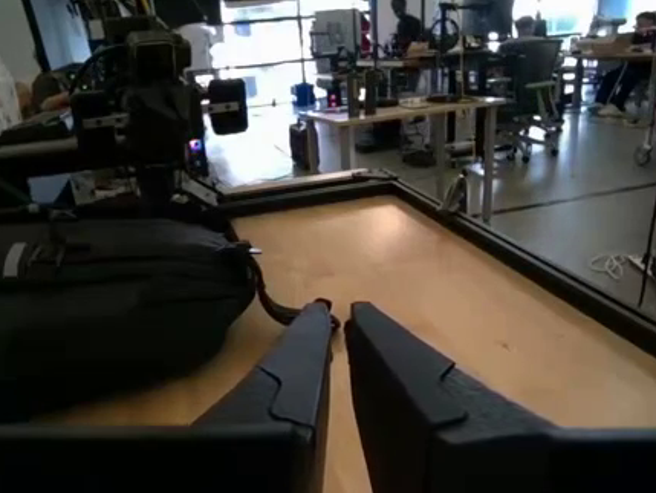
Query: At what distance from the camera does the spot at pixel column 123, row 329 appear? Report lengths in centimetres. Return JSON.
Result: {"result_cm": 33.6}
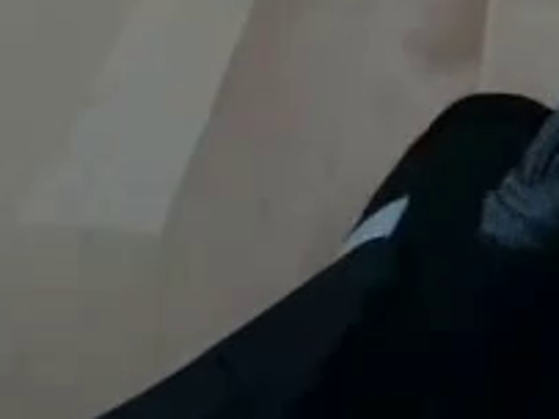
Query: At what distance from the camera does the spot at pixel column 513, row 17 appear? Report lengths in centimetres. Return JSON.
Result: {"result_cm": 31.7}
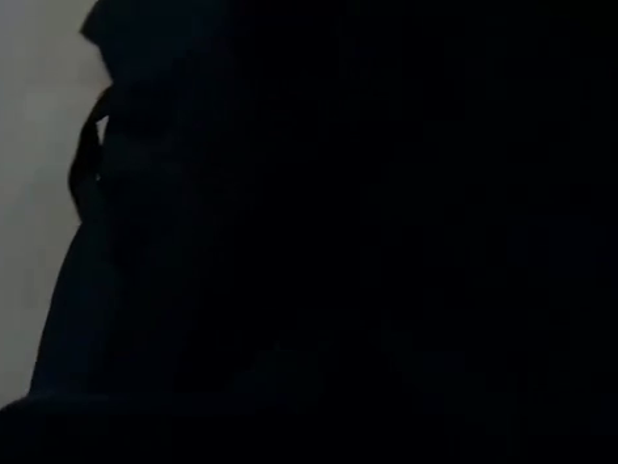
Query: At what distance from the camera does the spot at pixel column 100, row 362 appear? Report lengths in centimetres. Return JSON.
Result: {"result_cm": 12.0}
